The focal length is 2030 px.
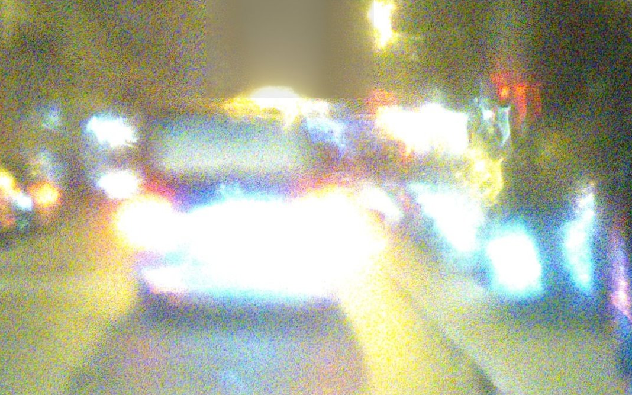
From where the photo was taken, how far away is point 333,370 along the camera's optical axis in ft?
48.7

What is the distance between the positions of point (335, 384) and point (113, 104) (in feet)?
182

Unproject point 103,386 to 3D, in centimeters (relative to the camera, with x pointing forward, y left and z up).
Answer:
(1341, 140, -124)

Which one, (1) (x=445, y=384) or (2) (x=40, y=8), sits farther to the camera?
(2) (x=40, y=8)

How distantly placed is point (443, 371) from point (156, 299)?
12.7 feet

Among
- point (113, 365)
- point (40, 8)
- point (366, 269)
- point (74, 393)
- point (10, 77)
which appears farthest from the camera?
point (40, 8)

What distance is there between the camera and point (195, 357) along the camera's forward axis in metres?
15.4

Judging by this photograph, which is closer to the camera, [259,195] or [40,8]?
[259,195]

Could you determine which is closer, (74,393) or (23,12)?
(74,393)

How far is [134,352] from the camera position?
15688 millimetres

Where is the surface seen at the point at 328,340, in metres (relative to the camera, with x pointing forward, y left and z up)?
(17.58, -0.11, -1.23)

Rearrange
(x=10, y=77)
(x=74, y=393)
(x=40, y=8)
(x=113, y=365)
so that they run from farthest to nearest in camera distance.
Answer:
1. (x=40, y=8)
2. (x=10, y=77)
3. (x=113, y=365)
4. (x=74, y=393)

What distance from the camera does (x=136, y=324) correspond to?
18039 millimetres

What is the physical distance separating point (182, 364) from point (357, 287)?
3.15 m

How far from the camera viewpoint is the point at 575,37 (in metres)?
60.6

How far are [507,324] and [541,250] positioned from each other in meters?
0.73

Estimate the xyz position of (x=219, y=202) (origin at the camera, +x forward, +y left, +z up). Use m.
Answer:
(17.67, 0.84, -0.04)

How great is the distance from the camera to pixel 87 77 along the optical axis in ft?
225

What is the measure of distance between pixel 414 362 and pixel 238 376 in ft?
5.38

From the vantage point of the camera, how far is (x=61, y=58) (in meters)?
68.1

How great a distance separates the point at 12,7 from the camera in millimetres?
59785

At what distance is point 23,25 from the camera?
6175 centimetres

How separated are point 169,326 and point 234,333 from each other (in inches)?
22.9
